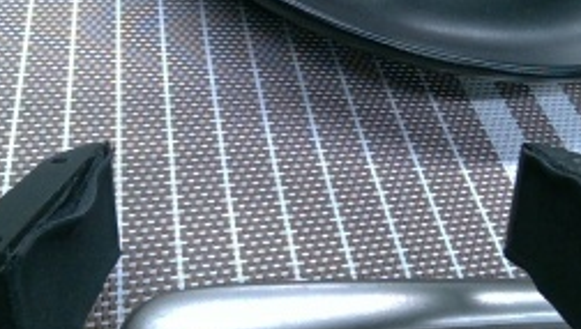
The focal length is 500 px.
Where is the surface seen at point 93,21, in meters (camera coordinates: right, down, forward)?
(-0.059, -0.043, 0.146)

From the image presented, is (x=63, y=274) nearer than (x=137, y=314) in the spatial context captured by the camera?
Yes

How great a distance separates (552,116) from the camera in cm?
15.4

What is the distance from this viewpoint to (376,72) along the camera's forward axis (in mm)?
152

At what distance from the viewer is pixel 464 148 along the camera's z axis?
0.141 meters

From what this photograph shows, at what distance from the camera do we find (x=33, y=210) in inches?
2.63

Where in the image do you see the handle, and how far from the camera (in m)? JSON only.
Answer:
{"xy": [323, 320], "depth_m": 0.102}

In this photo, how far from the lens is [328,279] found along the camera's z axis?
0.361ft

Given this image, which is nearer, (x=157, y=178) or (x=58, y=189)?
(x=58, y=189)

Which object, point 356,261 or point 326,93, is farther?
point 326,93

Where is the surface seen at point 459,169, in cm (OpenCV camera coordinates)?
(4.5, 0.1, 13.7)

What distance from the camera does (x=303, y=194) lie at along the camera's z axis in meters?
0.125

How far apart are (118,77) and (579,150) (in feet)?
0.438

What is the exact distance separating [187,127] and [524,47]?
0.102 meters

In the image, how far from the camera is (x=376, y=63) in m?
0.155

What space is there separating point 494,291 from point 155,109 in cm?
9.3

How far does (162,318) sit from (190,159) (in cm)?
4.2

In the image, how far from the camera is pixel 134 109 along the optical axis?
13.1cm
